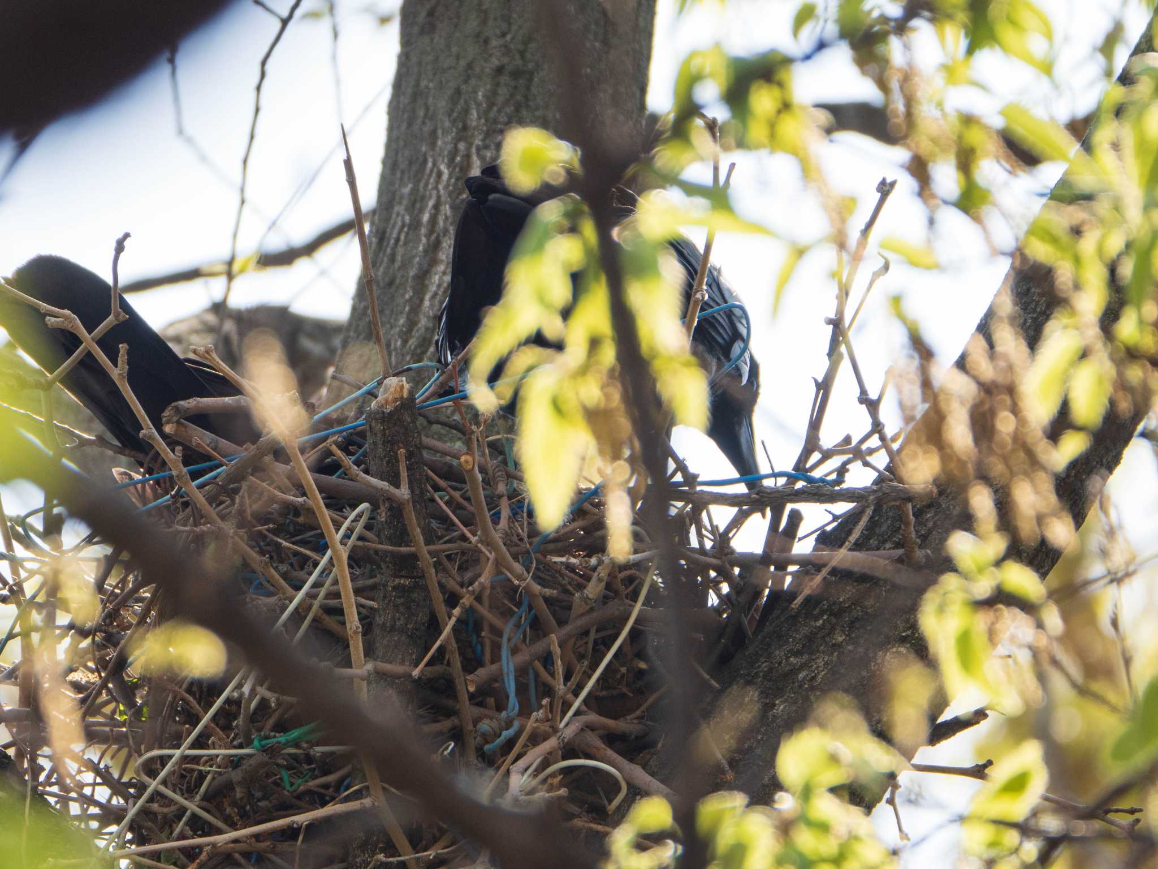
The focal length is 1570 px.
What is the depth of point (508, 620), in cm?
82.1
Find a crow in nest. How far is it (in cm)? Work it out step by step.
Location: (708, 337)
Edge pixels: (455, 235), (759, 391)
Apparent size = sqrt((759 - 455)**2 + (391 - 235)**2) = 342 px
Physical size ~ 21.0 cm
Depth = focal length * physical size / apparent size = 1570 * 21.0 / 342 = 96.4 cm
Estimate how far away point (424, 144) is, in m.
1.178
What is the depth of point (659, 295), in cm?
52.4
